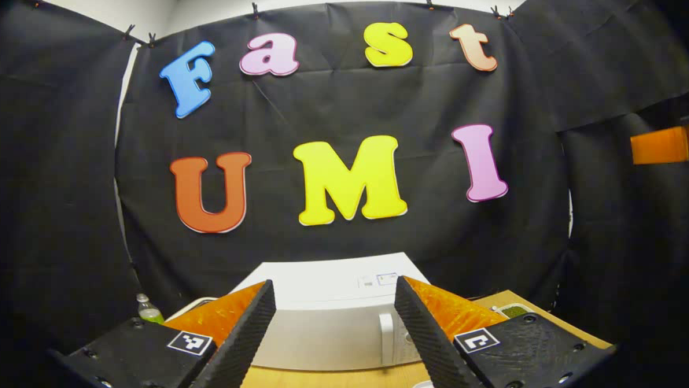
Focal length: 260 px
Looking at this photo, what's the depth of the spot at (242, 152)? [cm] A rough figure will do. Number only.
75
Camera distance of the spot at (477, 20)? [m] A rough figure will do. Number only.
0.80
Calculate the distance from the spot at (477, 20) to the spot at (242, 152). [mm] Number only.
1264
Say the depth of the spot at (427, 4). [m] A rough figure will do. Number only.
0.81
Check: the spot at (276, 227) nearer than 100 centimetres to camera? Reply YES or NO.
YES
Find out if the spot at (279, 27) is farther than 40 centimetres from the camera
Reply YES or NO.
YES
